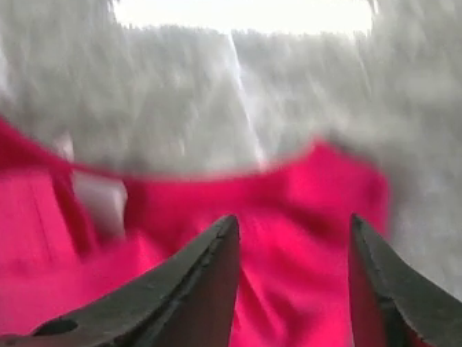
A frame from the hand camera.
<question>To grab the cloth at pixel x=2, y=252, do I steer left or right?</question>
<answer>left</answer>
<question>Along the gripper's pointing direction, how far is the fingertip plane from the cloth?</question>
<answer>0.9 inches</answer>
